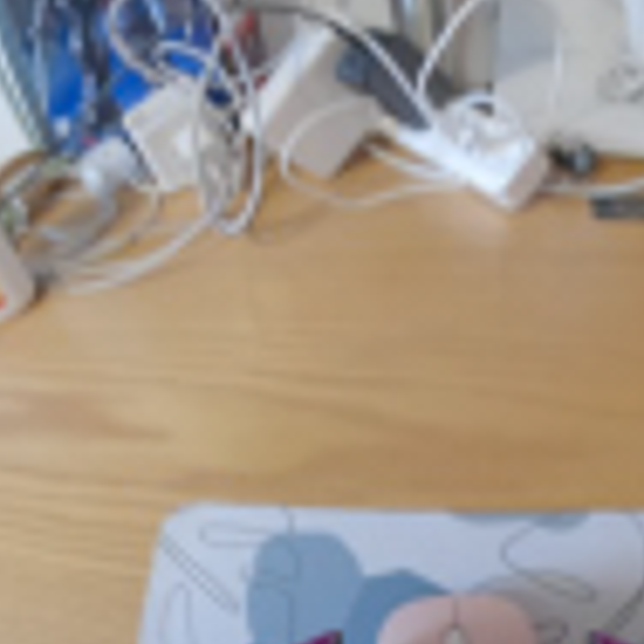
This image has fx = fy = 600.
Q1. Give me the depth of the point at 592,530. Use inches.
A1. Roughly 8.5 inches

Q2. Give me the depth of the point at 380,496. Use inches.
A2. Roughly 9.9 inches

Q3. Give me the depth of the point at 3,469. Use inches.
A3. Roughly 12.6 inches

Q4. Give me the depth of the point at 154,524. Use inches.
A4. Roughly 10.6 inches

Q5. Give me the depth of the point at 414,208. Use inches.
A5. Roughly 14.8 inches

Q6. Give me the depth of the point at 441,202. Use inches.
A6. Roughly 14.8 inches

